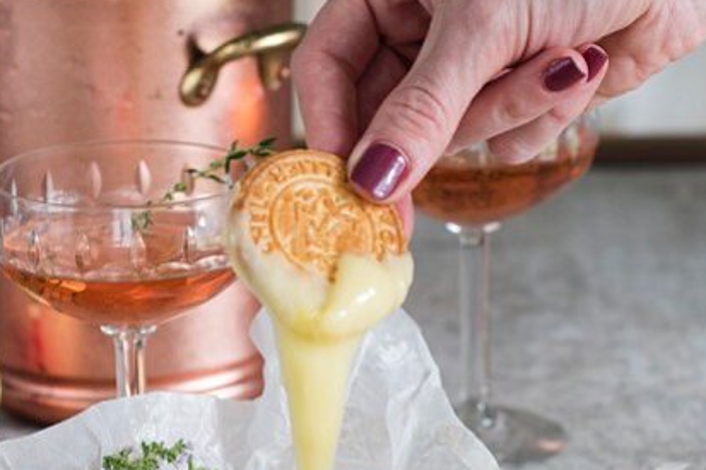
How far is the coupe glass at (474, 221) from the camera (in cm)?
157.4
